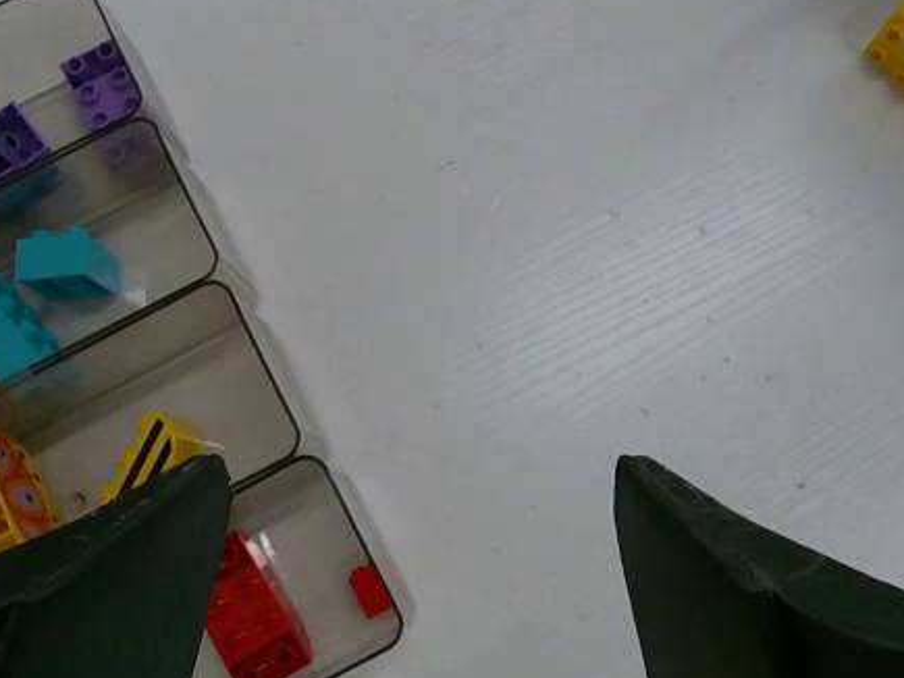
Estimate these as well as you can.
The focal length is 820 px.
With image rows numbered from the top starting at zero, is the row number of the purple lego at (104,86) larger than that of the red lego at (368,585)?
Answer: no
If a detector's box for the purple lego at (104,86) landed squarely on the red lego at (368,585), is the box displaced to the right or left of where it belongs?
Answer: right
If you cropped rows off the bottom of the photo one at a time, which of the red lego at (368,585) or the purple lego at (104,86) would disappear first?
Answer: the red lego
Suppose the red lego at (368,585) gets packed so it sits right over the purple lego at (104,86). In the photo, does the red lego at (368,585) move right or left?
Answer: left
